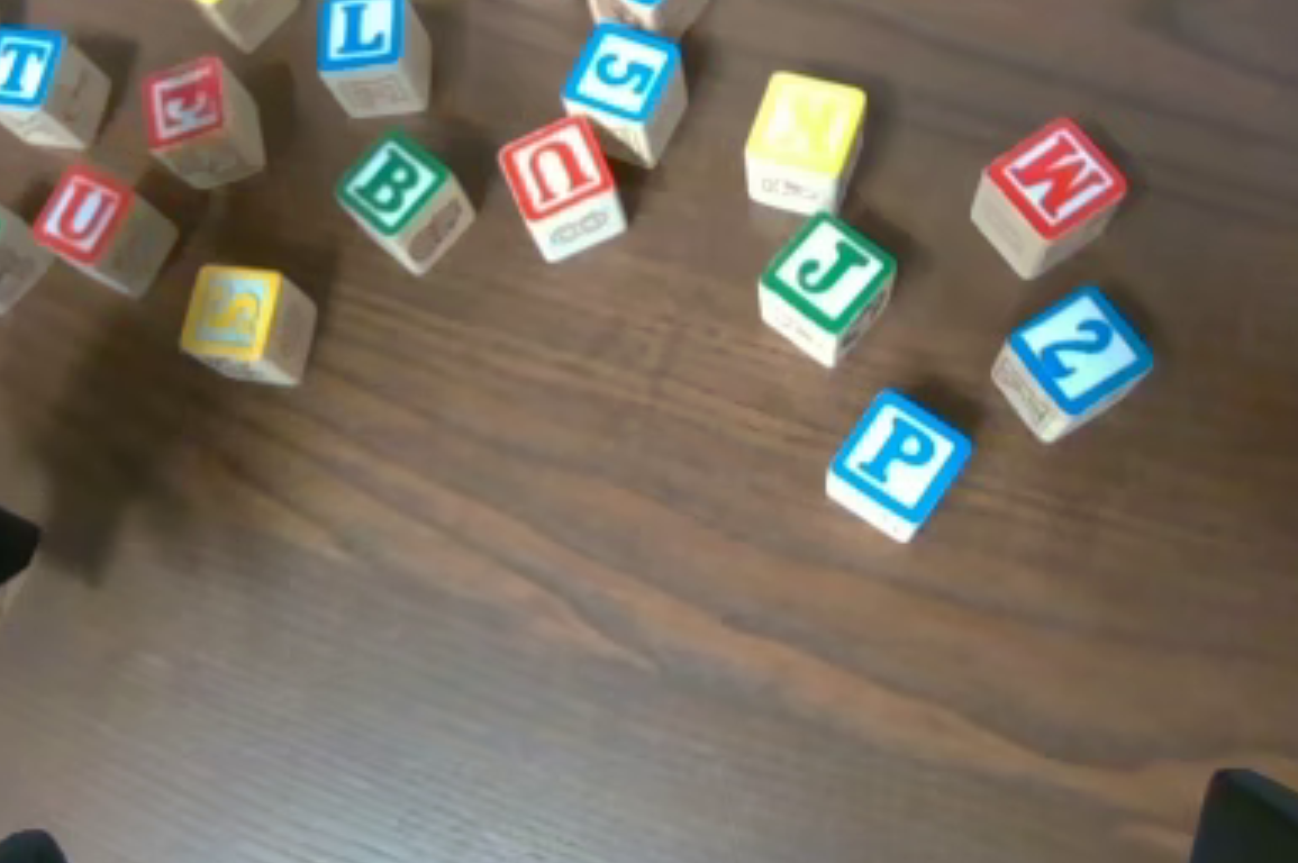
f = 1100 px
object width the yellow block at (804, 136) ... 3 cm
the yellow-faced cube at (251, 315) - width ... 4 cm
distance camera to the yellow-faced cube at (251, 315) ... 35 cm
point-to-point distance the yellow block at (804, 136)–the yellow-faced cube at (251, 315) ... 18 cm
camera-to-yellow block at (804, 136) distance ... 33 cm
